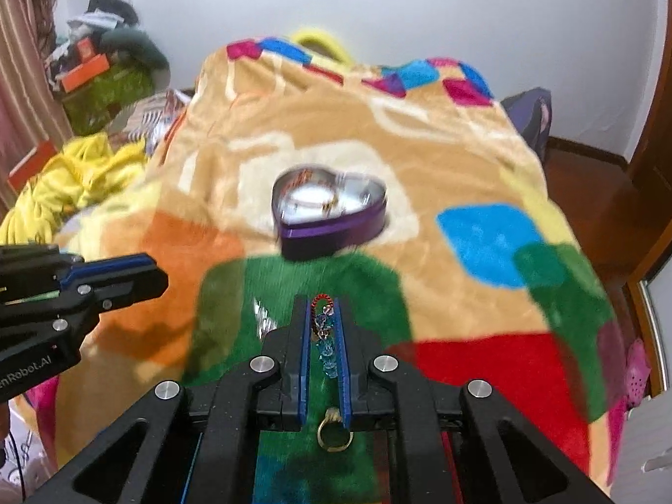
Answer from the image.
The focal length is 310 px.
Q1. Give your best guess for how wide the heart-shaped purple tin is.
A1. approx. 9.2 centimeters

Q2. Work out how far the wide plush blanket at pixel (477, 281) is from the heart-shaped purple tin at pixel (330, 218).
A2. approx. 12.1 centimeters

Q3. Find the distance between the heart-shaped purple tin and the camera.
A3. approx. 22.3 centimeters

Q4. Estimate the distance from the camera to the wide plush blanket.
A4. approx. 20.1 centimeters

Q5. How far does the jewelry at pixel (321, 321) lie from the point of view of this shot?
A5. approx. 11.4 centimeters

